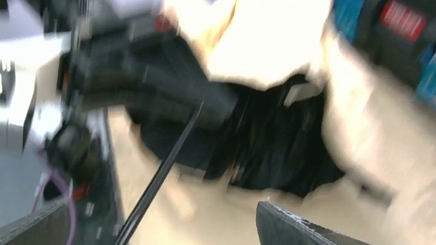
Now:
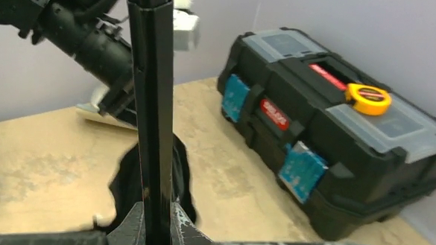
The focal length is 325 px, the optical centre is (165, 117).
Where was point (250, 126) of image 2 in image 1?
[374, 38]
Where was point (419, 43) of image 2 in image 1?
out of view
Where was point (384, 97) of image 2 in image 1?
out of view
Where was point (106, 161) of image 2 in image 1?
hidden
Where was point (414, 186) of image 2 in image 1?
out of view
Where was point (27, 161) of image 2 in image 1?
hidden
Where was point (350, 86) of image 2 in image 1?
out of view
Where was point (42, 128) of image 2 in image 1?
hidden
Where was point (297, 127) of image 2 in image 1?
out of view
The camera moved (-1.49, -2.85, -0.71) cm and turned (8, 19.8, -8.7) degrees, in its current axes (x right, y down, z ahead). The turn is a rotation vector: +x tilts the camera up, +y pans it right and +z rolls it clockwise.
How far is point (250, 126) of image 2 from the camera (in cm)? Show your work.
Match in image 1: (374, 38)
Lens distortion: small
With the camera's turn undone = (374, 38) rotated by (-8, -19.8, 8.7) degrees = (242, 112)
Shift in y = 112 - 126 = -14 px
Pixels from centre = 112 - 117 = -5 px
Depth = (focal length · move down - pixels from centre · move ahead) / shift = (325 · (-2.85) - (-5) · (-0.71)) / (-14) = (-926.25 - 3.55) / (-14) = -929.8 / (-14) = 66.4 cm
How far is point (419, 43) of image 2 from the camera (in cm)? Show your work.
Match in image 1: out of view, so can't triangulate
Depth by eye ≈ 52.3 cm
